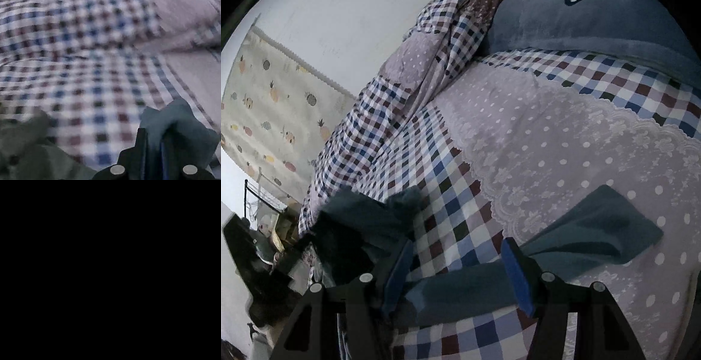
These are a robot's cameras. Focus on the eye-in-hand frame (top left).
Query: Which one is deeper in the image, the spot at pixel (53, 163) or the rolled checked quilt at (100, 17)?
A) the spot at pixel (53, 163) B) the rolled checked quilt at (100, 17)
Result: B) the rolled checked quilt at (100, 17)
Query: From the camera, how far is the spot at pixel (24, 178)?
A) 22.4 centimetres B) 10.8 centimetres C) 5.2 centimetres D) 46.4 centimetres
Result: A) 22.4 centimetres
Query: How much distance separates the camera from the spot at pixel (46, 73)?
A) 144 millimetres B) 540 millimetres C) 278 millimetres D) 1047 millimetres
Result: B) 540 millimetres
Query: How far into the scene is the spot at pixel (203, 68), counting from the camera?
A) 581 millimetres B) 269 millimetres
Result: A) 581 millimetres
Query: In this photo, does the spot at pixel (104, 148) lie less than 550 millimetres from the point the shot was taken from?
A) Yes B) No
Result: A) Yes
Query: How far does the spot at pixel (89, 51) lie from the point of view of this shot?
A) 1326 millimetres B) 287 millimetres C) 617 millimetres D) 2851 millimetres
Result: C) 617 millimetres
